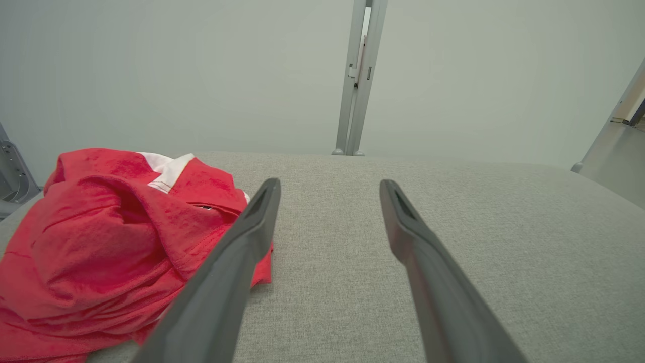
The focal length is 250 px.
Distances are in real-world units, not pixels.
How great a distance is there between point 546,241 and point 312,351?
1.093 feet

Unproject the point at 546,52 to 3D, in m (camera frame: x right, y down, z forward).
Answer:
(0.673, -0.359, 0.707)

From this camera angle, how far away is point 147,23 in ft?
1.899

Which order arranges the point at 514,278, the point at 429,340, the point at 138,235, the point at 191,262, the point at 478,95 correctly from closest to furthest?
the point at 429,340
the point at 138,235
the point at 191,262
the point at 514,278
the point at 478,95

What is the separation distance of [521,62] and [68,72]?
1.268 meters

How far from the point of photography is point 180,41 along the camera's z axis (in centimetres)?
60.7

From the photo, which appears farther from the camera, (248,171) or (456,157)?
(456,157)

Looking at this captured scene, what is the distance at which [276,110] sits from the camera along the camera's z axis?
0.723 m

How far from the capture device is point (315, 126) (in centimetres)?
75.9

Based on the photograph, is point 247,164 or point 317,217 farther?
point 247,164

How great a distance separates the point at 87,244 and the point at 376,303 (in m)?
0.220

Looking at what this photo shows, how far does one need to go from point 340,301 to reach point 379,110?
24.84 inches

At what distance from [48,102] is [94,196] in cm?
81.2

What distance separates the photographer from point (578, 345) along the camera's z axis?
20.7 centimetres

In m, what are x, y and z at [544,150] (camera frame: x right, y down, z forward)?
(0.835, -0.081, 0.895)

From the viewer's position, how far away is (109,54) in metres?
0.602

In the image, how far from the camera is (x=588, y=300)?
24.6 centimetres

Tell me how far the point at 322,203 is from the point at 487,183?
1.019 feet

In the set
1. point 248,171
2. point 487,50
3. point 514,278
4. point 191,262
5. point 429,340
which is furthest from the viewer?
point 487,50

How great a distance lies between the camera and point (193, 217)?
191 millimetres

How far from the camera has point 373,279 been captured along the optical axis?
0.800 ft

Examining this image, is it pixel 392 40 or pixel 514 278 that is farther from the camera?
pixel 392 40

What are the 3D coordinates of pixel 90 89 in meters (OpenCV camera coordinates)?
(-0.624, -0.223, 0.637)
